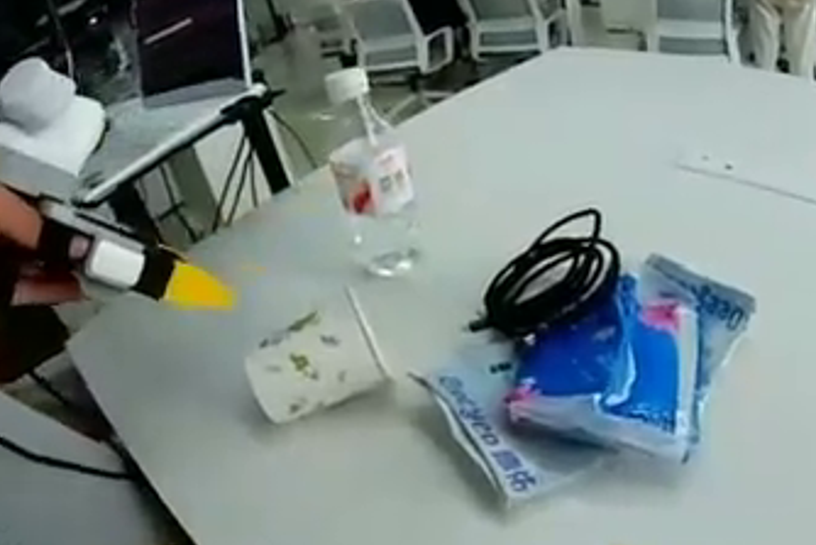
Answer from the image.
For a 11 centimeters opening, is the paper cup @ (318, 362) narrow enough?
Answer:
Yes
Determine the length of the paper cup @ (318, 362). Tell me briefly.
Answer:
Somewhere around 8.2 centimeters.
